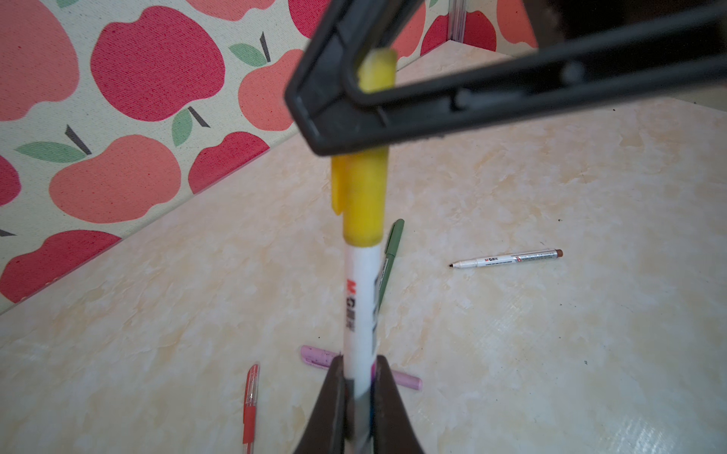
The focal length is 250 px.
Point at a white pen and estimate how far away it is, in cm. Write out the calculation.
Pixel: (503, 259)
Opposite edges: (449, 265), (562, 252)
Size in the image = √((562 - 449)² + (265 - 252)²) = 114 px
True size ≈ 13.4 cm
Depth = focal length · true size / size in the image = 250 · 13.4 / 114 = 29.4 cm
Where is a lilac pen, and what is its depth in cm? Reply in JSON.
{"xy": [316, 356], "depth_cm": 29.0}
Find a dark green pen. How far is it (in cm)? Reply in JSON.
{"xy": [395, 235], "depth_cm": 36.4}
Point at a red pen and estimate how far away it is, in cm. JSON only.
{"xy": [251, 386], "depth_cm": 28.9}
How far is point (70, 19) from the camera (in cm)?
34.1
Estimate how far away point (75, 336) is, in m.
0.375
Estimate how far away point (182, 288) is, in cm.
39.0
